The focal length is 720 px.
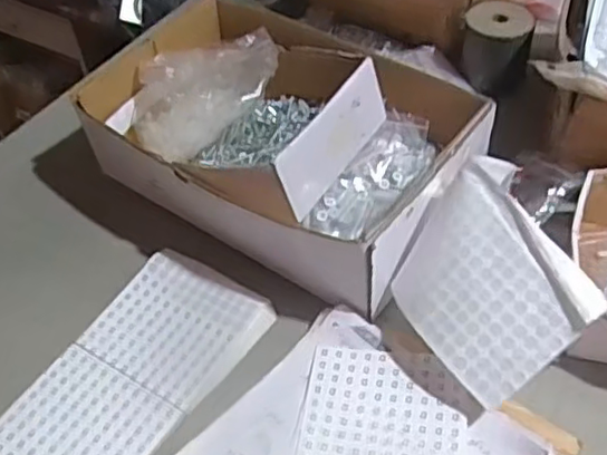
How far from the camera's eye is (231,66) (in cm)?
71.7

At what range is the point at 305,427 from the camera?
1.816 feet

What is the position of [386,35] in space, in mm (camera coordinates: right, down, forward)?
(104, -241, 903)

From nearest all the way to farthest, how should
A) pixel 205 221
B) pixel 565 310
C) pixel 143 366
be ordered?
pixel 565 310 < pixel 143 366 < pixel 205 221

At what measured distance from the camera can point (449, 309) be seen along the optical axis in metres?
0.55

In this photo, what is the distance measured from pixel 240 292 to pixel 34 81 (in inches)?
32.67

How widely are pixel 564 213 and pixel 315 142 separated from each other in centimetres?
23.6

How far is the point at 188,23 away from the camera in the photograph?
2.452 ft

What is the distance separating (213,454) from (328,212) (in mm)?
223

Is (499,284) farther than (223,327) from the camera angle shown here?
No

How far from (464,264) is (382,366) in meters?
0.11

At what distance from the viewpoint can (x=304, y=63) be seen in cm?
72.8

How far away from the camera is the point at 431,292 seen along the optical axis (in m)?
0.56

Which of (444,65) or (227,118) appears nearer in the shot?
(227,118)

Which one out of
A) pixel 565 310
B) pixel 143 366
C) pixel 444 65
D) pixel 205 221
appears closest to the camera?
pixel 565 310

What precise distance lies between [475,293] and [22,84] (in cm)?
102.5

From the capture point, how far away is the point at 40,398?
579 mm

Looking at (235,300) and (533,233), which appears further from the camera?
(235,300)

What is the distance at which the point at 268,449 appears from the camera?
1.784ft

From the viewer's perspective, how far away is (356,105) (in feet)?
2.10

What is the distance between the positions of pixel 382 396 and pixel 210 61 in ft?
1.21

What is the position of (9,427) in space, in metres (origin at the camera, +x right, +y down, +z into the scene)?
(-0.230, 0.156, 0.563)

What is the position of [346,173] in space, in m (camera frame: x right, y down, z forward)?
(0.039, -0.049, 0.653)
